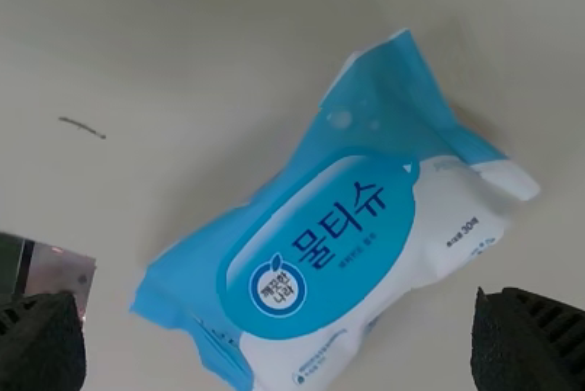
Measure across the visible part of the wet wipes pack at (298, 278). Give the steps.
True span ≈ 14.1 cm
Edges: (211, 369), (455, 116)
Span in pixels = √((455 - 211)² + (369 - 116)²) = 351 px
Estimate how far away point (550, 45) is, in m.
0.243
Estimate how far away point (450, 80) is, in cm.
24.7
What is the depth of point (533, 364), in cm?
8.9
